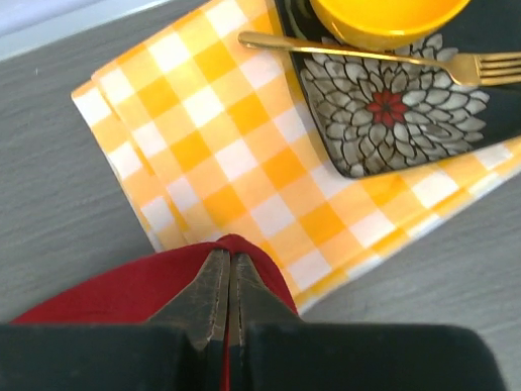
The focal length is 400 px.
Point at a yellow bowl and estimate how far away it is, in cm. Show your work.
Location: (375, 11)
Edge pixels: (316, 12), (458, 12)
Span in pixels = 458 − 316 = 142 px
Actual span ≈ 8.4 cm
Depth = focal length × actual span ÷ span in pixels = 400 × 8.4 ÷ 142 = 23.7 cm
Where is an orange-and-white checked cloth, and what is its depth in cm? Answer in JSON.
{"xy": [198, 117], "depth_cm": 30.3}
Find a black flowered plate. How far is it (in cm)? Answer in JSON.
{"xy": [387, 115], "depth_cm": 28.6}
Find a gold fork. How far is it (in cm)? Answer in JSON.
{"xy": [470, 69], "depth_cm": 28.3}
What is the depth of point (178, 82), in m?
0.307
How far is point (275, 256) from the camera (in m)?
0.282
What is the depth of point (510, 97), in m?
0.275
